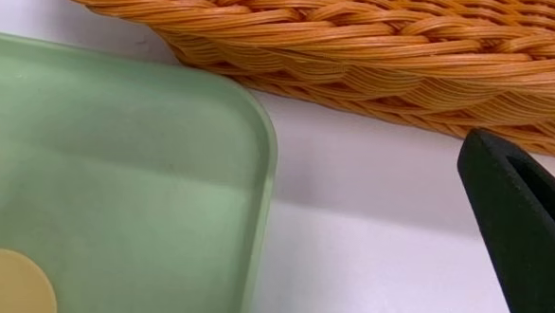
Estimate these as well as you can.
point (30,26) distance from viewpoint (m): 0.262
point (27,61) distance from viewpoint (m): 0.250
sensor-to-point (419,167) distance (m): 0.257
